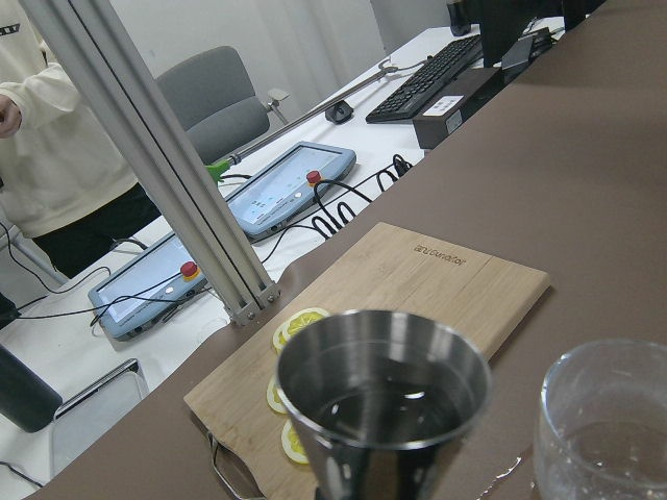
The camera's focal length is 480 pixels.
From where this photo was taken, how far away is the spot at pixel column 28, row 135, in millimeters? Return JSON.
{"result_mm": 1229}
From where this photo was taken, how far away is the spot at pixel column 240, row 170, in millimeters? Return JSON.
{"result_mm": 1241}
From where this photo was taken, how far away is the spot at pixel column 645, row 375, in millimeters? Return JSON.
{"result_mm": 199}
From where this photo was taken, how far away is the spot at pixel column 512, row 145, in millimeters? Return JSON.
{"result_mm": 714}
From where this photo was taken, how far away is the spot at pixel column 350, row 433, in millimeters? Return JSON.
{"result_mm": 205}
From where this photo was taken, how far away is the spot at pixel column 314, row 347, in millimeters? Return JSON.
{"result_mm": 213}
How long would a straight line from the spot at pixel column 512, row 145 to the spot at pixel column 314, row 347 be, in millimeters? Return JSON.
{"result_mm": 604}
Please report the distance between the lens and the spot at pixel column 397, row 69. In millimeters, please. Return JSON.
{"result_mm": 1413}
